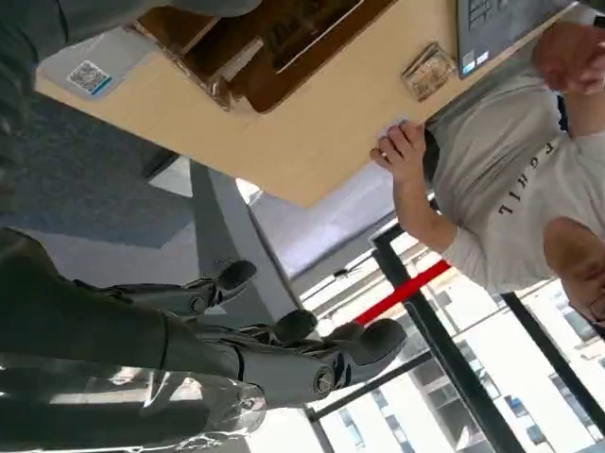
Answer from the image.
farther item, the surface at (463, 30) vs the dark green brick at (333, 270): Not in view.
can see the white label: Yes.
